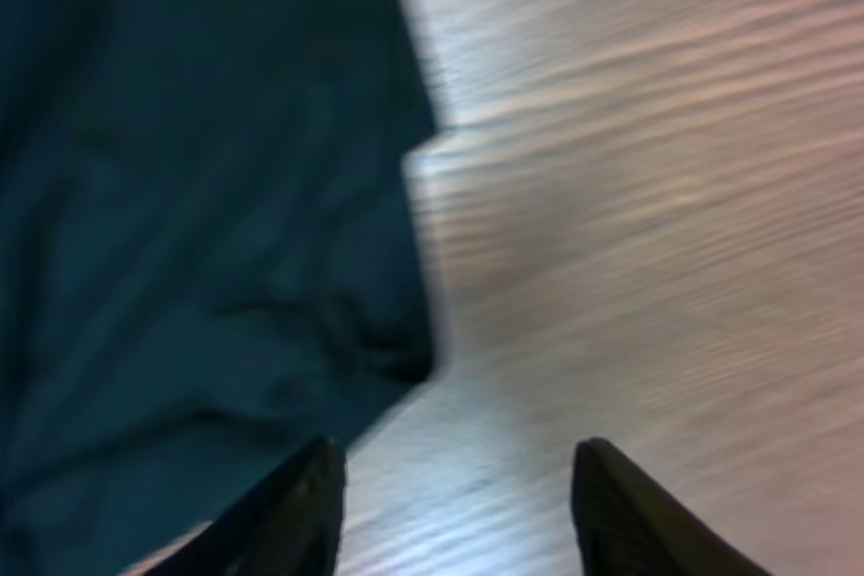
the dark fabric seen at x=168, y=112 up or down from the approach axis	up
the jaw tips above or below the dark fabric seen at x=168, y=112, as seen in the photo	below
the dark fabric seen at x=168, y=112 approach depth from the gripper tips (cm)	16.8
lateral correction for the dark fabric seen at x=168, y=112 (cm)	left 12.2
